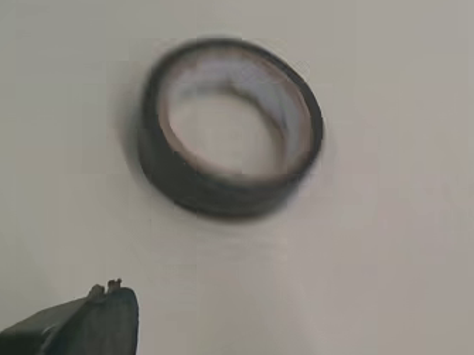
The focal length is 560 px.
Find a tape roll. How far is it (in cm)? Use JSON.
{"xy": [204, 65], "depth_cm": 15.9}
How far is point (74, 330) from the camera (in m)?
0.07
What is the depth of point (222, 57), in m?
0.16
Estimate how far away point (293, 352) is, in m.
0.14
